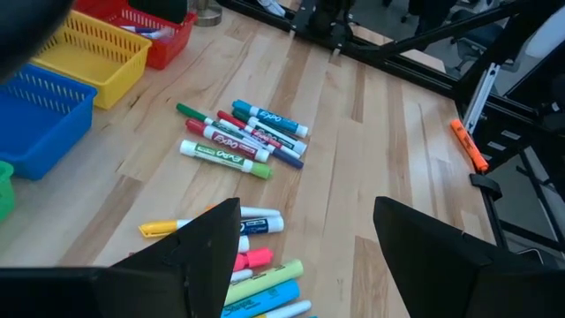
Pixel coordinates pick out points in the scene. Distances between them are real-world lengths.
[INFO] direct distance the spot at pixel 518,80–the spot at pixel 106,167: 3391 millimeters
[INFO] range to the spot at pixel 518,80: 2623 millimeters
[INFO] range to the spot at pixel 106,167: 330 millimeters
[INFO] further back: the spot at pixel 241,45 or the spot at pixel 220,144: The spot at pixel 241,45
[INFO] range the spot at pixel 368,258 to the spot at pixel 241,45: 446 millimeters
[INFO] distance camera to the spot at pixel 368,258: 356 millimeters
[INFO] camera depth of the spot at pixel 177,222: 307 millimeters
